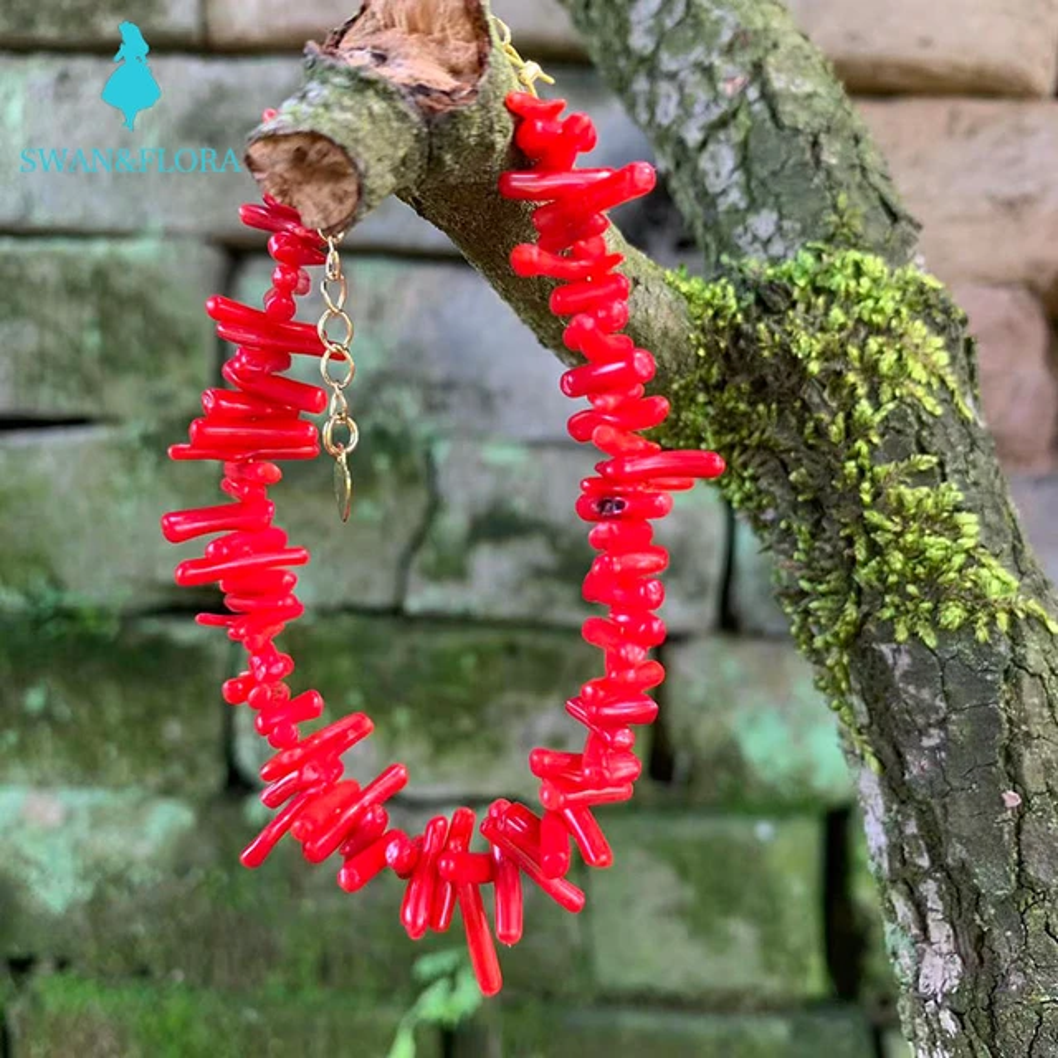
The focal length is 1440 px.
> Before the grasp: does the red coral bracelet at pixel (612, 579) fit within a 10 cm grip aperture? Answer yes or no.
Yes.
